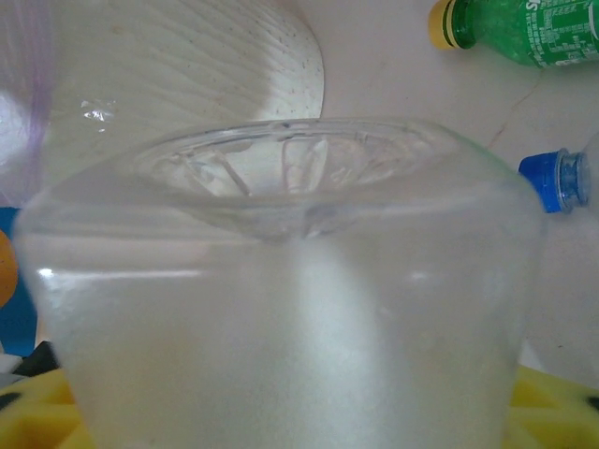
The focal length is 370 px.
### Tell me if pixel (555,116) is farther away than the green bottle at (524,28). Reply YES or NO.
YES

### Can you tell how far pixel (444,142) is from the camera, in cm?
Approx. 25.1 centimetres

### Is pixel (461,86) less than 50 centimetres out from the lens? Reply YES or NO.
YES

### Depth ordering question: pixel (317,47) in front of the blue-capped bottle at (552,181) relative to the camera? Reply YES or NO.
NO

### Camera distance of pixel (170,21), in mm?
Approx. 228 millimetres

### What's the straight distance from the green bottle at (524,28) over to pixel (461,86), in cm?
Approx. 7.0 centimetres

